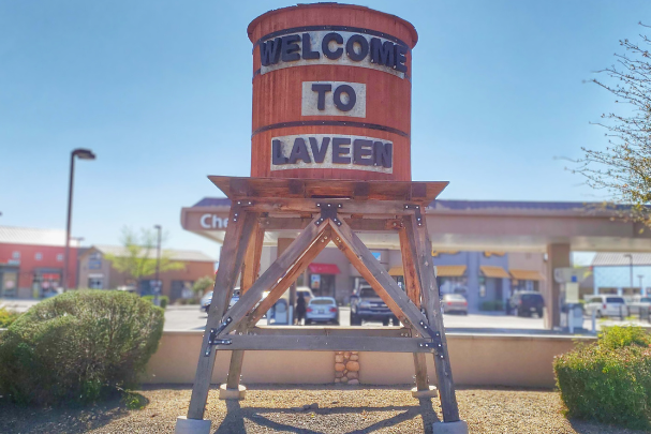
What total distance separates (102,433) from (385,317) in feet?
52.0

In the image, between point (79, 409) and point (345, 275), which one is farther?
point (345, 275)

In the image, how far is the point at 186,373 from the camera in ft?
35.0

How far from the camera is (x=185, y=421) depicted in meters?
6.41

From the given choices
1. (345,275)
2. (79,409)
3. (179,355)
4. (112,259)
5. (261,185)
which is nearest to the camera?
(261,185)

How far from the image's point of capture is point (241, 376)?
10.5 metres

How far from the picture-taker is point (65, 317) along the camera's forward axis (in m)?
8.74

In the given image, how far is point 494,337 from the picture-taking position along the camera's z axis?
10951 millimetres

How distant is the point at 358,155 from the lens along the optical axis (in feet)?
23.5

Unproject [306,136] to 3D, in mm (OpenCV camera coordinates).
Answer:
(-232, -969, 7187)

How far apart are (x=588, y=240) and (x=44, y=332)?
21.8m

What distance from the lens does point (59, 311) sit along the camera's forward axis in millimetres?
9279

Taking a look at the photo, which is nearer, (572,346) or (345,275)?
(572,346)

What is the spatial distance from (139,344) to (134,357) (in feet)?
0.68

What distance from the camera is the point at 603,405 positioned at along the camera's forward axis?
7.54 m

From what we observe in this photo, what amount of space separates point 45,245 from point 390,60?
62991 mm

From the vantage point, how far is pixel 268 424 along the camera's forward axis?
24.7ft

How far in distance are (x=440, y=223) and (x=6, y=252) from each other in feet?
172

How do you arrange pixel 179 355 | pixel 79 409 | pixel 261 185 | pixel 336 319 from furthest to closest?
pixel 336 319
pixel 179 355
pixel 79 409
pixel 261 185

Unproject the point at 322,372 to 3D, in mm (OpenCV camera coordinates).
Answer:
(-56, 2748, 10560)

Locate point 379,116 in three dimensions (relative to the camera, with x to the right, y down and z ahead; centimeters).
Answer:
(66, -125, 737)

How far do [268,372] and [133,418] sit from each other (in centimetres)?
306

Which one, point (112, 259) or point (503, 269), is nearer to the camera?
point (503, 269)
